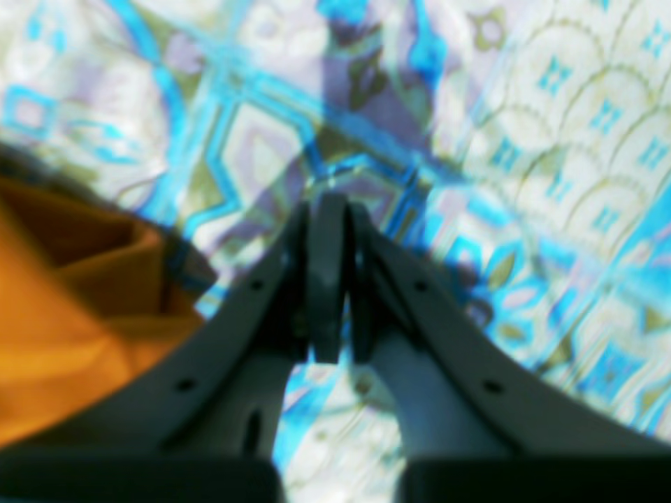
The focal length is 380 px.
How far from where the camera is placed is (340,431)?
0.184 m

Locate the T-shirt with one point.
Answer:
(14, 334)

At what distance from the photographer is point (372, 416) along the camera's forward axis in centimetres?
18.4

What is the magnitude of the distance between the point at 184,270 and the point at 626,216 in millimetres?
180

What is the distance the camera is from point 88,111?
11.9 cm

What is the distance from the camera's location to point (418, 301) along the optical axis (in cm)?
8.0

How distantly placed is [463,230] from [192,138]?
0.106m

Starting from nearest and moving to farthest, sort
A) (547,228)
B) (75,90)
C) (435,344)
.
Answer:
(435,344) → (75,90) → (547,228)

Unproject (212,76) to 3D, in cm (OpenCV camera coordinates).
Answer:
(-3.9, -5.5, 12.0)

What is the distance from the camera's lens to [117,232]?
12.8 cm

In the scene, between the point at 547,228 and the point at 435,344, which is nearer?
the point at 435,344

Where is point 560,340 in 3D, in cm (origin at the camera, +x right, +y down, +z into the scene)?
(10.7, 4.2, 18.1)

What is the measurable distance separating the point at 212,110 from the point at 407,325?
3.69 inches

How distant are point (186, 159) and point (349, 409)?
5.13 inches

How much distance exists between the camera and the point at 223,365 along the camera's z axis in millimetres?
63

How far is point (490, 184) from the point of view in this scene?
0.147 meters

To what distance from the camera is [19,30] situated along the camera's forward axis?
0.108 m

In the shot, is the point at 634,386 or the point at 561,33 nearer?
the point at 561,33
